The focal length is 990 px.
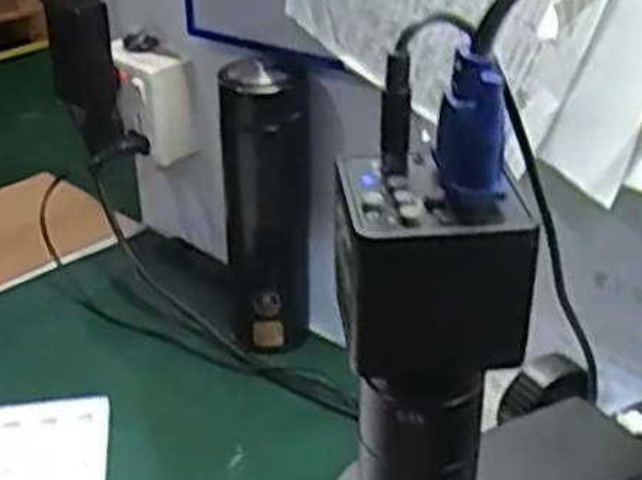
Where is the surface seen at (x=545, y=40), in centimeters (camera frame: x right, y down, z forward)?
(11.8, -10.6, 52.4)

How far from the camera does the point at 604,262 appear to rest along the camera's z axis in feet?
1.932

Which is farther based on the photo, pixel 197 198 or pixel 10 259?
pixel 10 259

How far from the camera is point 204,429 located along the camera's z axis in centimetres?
71.1

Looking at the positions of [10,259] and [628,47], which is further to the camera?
[10,259]

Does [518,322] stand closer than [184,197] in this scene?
Yes

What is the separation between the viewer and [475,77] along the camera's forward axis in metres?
0.256

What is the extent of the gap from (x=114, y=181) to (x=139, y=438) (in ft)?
0.899

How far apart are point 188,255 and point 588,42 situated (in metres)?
0.465

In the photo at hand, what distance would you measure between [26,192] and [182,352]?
582 mm

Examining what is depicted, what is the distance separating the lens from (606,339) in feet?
2.002

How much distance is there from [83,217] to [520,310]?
99.9cm

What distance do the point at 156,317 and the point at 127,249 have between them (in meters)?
0.102

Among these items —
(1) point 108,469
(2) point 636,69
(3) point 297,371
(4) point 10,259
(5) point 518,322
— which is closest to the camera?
(5) point 518,322

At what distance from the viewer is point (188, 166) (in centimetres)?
85.0

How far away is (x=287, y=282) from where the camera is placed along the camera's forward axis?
0.772 metres

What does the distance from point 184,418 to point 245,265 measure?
13.7cm

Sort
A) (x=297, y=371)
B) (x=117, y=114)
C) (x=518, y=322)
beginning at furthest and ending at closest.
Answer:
(x=117, y=114) → (x=297, y=371) → (x=518, y=322)

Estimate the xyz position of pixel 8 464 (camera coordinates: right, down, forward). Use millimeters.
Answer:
(-214, 154, 670)

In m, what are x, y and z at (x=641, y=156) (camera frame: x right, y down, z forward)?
(0.154, -0.040, 0.482)

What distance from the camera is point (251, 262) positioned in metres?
0.790

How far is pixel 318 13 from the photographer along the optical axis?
625mm

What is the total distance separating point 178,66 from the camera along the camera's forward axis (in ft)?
2.604
